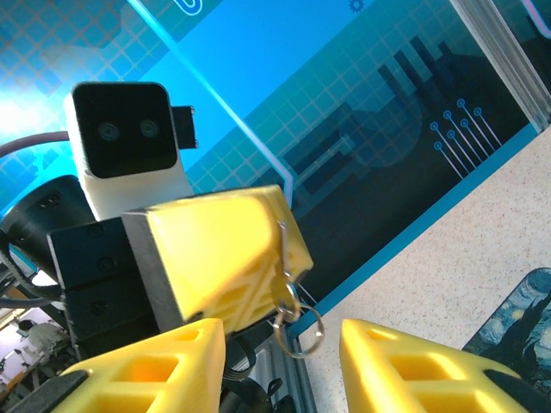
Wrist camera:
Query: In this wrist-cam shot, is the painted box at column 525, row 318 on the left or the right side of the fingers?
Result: Right.
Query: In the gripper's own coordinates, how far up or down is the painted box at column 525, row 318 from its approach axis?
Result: Down by 15.2cm.
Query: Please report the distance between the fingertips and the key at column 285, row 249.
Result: Approximately 2.3cm.
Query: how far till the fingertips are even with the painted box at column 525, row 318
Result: Approximately 16.3cm.
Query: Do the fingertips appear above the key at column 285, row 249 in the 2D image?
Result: No.
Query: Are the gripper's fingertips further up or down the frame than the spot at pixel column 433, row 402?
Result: Up.
